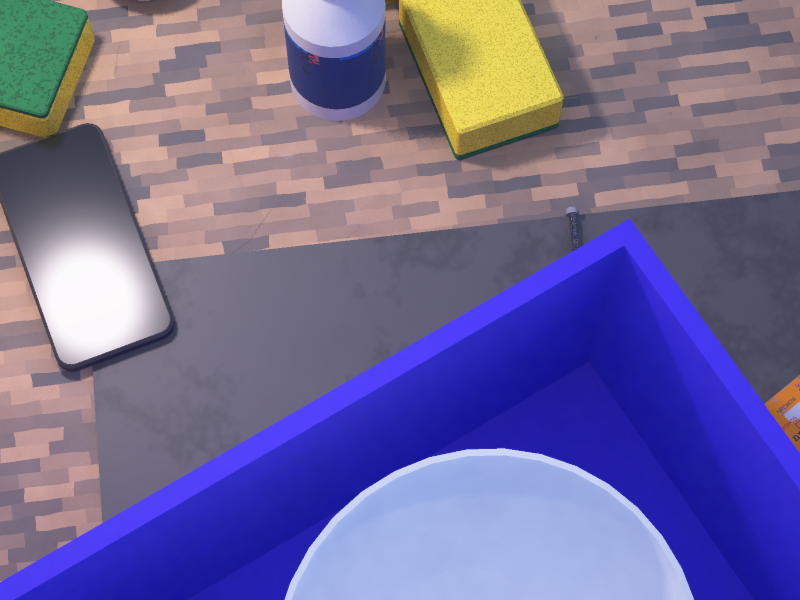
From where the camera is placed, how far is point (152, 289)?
1.028 m

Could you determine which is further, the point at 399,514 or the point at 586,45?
the point at 586,45

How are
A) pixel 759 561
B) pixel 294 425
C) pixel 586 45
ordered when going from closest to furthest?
pixel 294 425, pixel 759 561, pixel 586 45

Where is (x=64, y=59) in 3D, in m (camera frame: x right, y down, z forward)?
(-0.198, -0.142, 1.057)

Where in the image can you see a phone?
(82, 248)

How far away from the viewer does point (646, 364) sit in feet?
3.040

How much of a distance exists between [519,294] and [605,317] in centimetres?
10.8

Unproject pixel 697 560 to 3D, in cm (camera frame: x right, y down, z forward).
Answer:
(16.2, 14.2, 97.7)

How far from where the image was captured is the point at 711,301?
3.398 feet

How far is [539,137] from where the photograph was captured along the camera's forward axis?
1077mm

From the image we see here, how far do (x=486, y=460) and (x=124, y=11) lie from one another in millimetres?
436

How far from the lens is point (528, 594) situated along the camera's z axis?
2.848 feet

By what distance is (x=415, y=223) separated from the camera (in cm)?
105.6

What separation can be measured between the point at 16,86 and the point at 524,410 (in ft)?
1.154

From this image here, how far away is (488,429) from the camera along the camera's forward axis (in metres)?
1.004

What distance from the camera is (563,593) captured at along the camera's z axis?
86.7 centimetres

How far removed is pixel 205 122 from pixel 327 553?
0.351 m

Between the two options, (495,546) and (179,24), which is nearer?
(495,546)
